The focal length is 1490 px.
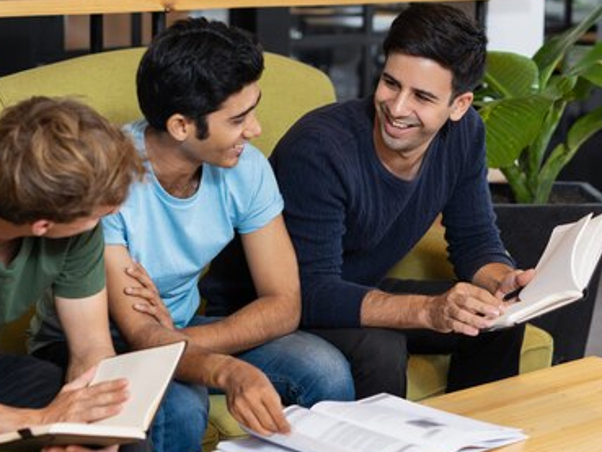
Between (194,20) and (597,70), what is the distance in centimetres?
150

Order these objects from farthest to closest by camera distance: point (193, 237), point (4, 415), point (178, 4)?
point (178, 4) → point (193, 237) → point (4, 415)

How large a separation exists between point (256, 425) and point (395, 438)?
0.66 ft

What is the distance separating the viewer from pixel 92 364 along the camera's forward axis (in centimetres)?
231

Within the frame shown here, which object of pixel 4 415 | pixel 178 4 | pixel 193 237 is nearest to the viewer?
pixel 4 415

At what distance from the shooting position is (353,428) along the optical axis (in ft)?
7.07

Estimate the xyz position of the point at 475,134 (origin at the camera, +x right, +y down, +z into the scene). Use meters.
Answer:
(0.35, -0.18, 2.98)

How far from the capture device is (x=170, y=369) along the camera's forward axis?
2029mm

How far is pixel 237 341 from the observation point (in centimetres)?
258

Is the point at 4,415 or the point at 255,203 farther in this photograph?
the point at 255,203

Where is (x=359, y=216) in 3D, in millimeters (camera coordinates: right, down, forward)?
(110, -18, 2793)

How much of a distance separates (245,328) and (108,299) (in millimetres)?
253

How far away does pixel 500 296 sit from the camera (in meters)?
2.69

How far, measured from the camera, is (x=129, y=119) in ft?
9.54

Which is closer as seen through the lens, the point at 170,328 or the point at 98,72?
the point at 170,328

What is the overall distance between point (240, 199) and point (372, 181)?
12.2 inches

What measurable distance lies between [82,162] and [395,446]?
0.59m

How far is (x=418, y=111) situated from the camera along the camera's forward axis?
2.71 meters

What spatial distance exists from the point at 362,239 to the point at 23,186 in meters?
0.99

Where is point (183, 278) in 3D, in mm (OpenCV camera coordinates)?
(-205, 91, 2606)

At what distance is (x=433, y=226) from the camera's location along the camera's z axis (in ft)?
10.7

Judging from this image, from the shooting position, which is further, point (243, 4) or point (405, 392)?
point (243, 4)

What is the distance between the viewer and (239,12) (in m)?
4.45
